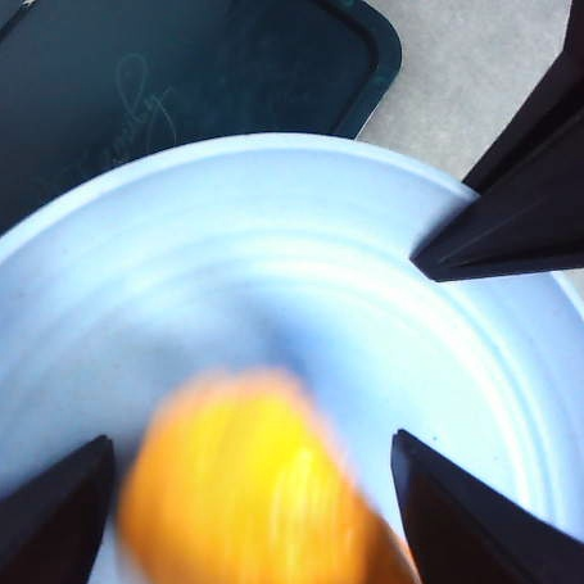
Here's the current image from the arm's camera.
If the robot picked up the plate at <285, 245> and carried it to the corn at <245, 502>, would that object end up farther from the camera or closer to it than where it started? closer
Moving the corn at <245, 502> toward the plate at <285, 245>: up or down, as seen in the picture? up
